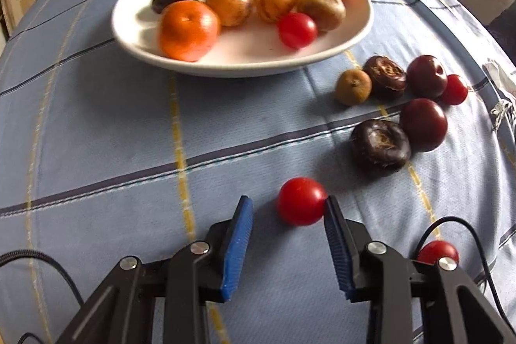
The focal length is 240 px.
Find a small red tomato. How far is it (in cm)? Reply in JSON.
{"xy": [302, 201], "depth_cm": 11.8}
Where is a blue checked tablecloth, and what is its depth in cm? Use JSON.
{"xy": [95, 140], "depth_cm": 14.1}
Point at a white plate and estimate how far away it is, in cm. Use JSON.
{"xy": [142, 39], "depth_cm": 16.9}
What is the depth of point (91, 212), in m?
0.119
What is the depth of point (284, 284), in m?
0.120
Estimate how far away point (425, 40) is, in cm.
24.8
